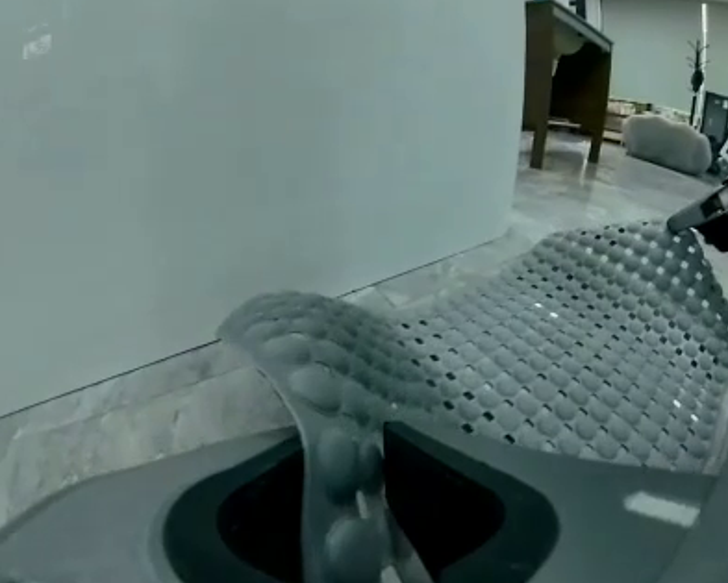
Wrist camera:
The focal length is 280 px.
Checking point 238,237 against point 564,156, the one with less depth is point 238,237.
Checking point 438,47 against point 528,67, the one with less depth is point 438,47.
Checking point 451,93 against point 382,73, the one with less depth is point 382,73.
